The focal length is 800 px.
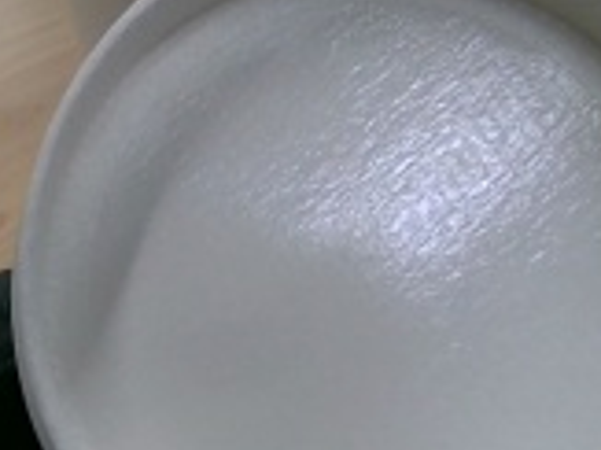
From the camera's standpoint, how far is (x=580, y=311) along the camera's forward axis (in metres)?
0.08

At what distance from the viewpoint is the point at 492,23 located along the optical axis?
0.09m

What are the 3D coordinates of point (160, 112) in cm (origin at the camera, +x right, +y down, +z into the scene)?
(-1.4, -1.1, 8.0)

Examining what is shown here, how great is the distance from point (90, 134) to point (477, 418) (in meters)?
0.05

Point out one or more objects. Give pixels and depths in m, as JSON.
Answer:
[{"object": "cup", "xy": [392, 289], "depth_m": 0.082}]

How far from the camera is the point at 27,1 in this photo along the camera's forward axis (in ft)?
1.80

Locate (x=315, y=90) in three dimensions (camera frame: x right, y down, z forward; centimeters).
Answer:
(0.1, -1.4, 8.5)

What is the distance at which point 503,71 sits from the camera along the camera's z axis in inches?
3.45

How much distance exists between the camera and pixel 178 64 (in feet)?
0.27

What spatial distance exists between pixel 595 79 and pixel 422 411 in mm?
39

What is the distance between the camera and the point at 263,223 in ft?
0.27

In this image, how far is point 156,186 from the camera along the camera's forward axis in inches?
3.15

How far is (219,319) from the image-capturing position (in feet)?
0.26

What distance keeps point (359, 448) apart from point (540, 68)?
44mm
